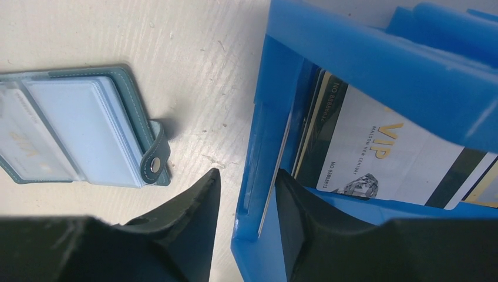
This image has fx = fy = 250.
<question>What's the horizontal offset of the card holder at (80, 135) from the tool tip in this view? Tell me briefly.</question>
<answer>12.6cm to the left or so.</answer>
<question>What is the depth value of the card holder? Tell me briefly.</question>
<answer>It's about 18.8cm away.</answer>
